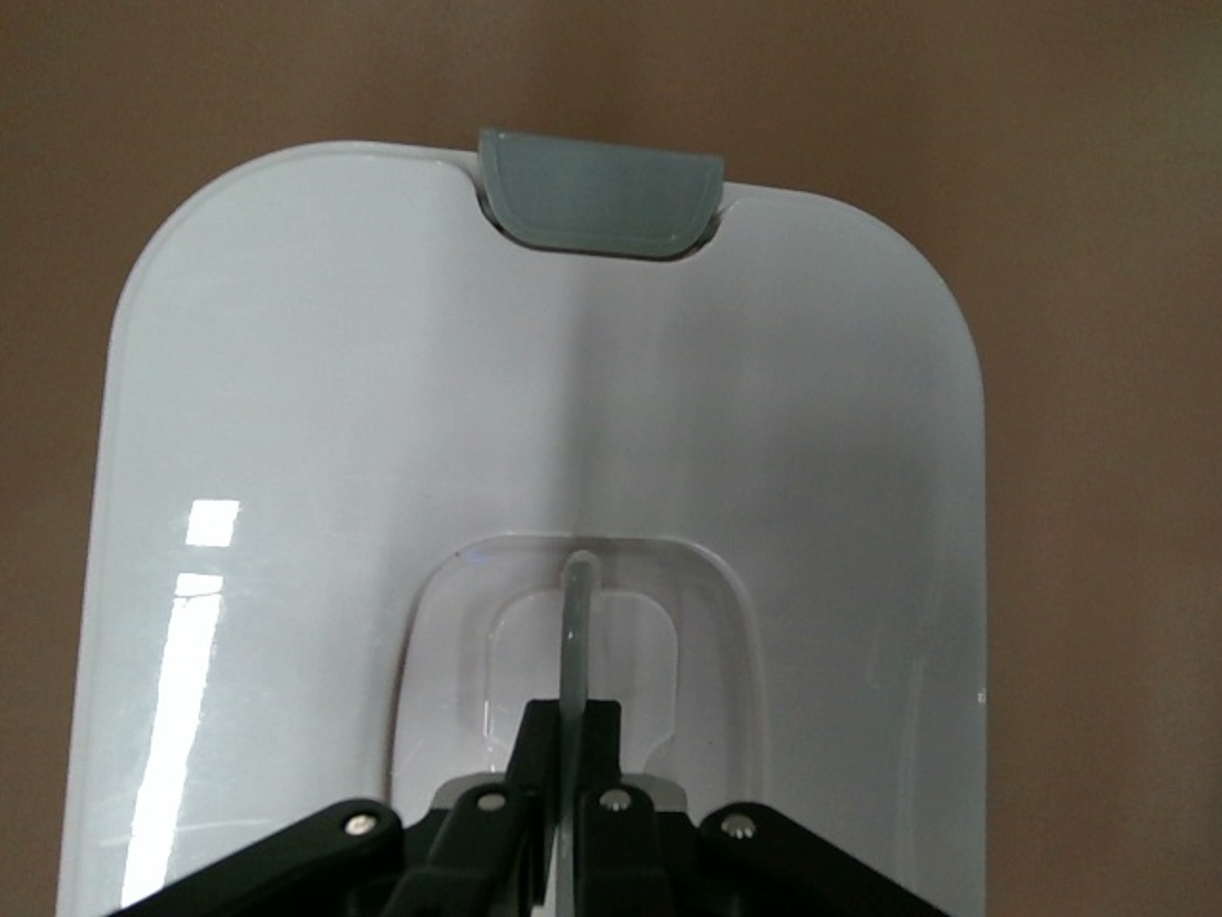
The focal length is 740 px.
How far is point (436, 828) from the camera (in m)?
0.119
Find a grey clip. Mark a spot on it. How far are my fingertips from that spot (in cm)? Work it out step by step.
Where the fingertips would meet: pixel (570, 746), depth ≈ 16.4 cm
Grey clip: pixel (602, 188), depth ≈ 20.9 cm
Ahead = object depth - fingertip depth = 20.9 - 16.4 = 4.5 cm
Right of the fingertips ≈ 0.6 cm
Down from the fingertips ≈ -14.1 cm
Total distance = √(ahead² + right² + down²) = √(4.5² + 0.6² + (-14.1)²) = 14.8 cm
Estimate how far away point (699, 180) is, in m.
0.213
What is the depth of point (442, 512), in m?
0.206
